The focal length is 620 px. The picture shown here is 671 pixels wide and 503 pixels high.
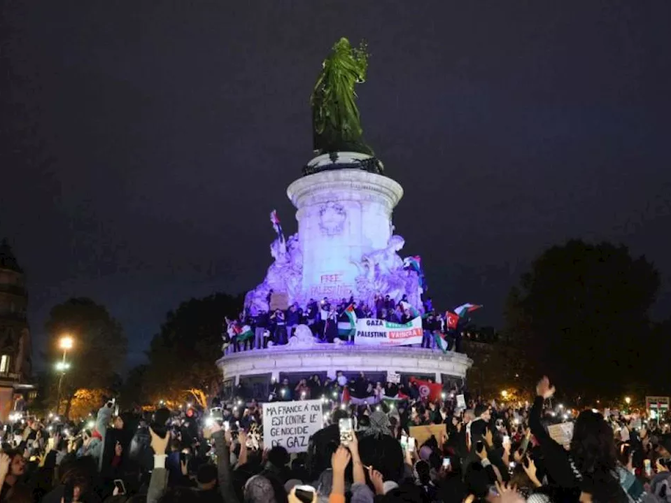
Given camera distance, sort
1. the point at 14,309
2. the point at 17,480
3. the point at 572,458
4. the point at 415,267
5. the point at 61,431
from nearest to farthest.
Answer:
1. the point at 572,458
2. the point at 17,480
3. the point at 61,431
4. the point at 415,267
5. the point at 14,309

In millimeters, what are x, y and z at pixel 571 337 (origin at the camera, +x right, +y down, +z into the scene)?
(16674, 6083, 43549)

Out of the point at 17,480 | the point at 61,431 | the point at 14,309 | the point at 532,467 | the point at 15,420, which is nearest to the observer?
the point at 532,467

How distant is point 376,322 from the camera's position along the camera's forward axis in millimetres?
36786

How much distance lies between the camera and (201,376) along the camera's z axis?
67779 millimetres

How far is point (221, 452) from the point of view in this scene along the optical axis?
624cm

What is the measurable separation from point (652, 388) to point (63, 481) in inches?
1827

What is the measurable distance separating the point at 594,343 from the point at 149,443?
39.0m

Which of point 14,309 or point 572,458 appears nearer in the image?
point 572,458

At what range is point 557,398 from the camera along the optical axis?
156 feet

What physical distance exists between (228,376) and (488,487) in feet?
118

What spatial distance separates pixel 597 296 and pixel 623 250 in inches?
192

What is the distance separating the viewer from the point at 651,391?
44.7 m

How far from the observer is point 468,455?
8371 millimetres

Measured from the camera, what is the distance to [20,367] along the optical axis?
6494 cm

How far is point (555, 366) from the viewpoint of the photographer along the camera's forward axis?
43.6 m

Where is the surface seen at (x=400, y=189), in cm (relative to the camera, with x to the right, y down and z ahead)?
(468, -447, 4457)

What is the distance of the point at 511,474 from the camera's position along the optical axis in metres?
7.18

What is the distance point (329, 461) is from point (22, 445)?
702 centimetres

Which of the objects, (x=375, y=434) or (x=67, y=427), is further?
(x=67, y=427)

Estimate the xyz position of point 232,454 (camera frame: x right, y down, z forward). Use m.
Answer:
(-1.67, 3.30, 10.19)

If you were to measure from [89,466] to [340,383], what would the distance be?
26189mm

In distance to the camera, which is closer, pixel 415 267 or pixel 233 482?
pixel 233 482
